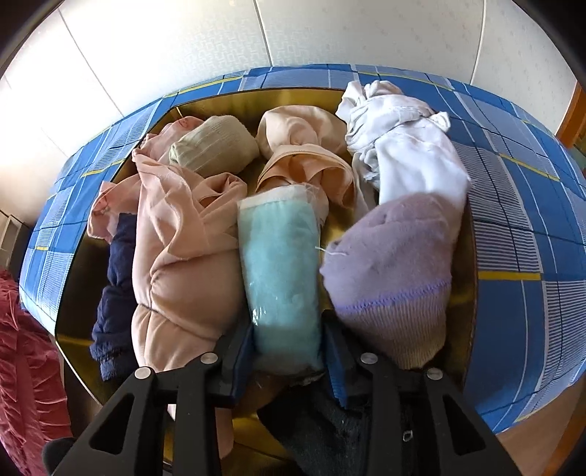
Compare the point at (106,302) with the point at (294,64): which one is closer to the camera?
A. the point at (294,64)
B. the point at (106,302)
B. the point at (106,302)
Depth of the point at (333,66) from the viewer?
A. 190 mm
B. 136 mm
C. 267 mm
C. 267 mm
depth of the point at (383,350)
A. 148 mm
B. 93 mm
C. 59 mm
B. 93 mm
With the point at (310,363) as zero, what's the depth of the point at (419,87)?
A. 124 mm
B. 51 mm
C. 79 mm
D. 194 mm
A. 124 mm
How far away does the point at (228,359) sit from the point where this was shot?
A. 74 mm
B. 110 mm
A. 74 mm
